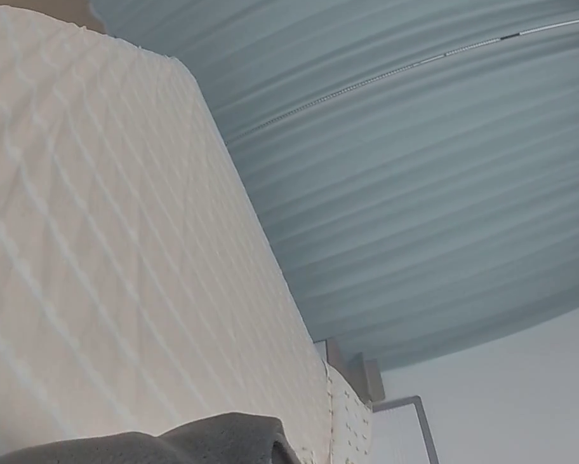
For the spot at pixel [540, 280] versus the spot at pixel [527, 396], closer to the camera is the spot at pixel [527, 396].
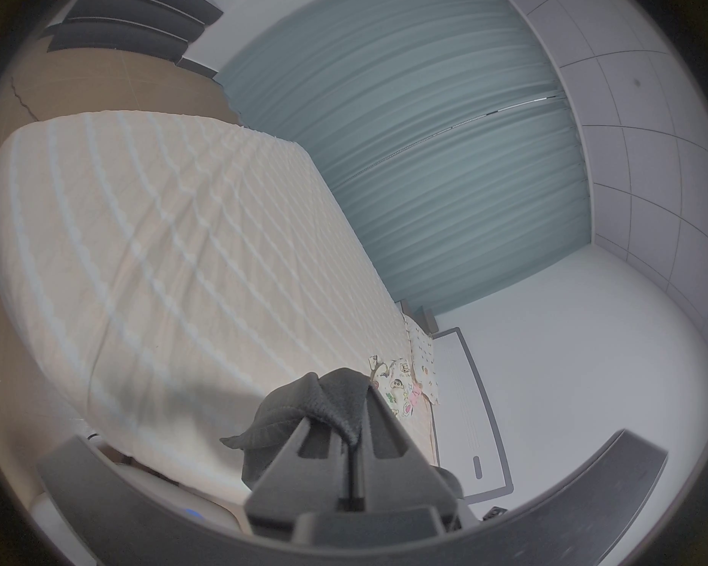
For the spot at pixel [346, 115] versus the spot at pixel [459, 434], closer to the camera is the spot at pixel [459, 434].
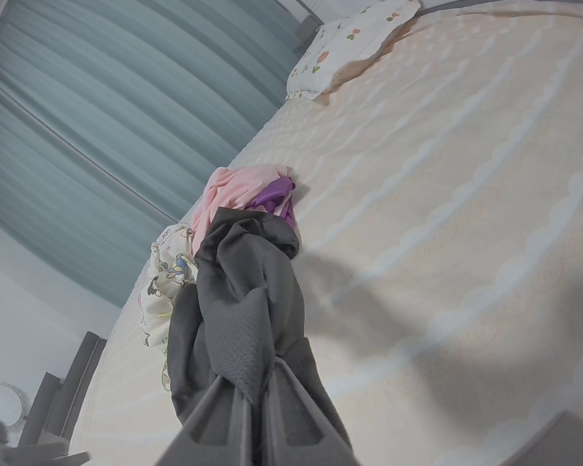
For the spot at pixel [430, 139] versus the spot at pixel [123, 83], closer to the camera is the spot at pixel [430, 139].
